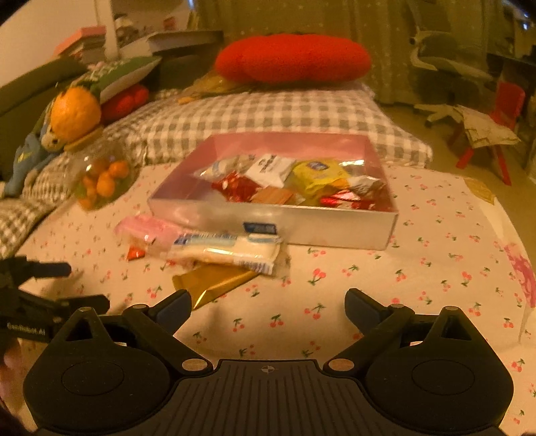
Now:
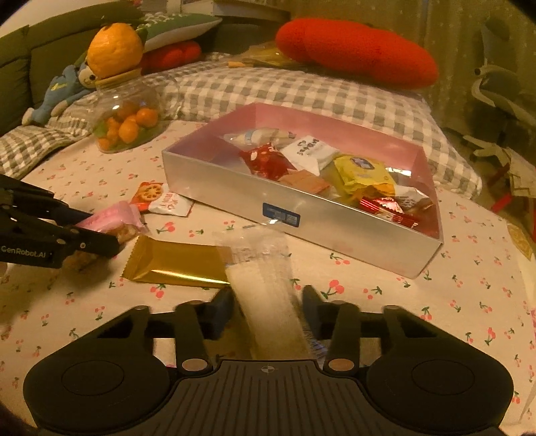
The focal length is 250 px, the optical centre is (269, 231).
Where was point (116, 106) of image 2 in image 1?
[89, 166]
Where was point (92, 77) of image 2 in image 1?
[54, 141]
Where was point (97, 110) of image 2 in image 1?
[72, 173]
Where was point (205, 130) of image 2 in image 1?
[177, 172]
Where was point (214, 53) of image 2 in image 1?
[161, 91]
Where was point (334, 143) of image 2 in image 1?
[290, 154]
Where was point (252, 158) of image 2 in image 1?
[224, 187]
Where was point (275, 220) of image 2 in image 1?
[257, 234]
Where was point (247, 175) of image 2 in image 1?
[224, 203]
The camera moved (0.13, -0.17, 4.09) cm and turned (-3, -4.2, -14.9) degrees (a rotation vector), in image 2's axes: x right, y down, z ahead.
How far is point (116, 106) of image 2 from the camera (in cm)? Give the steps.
Same point in image 1: (89, 166)
Lens distortion: too large to triangulate
Depth by eye: about 31.0 cm
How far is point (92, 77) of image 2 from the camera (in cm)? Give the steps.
Same point in image 1: (54, 141)
Lens distortion: too large to triangulate
Depth by eye: about 44.6 cm
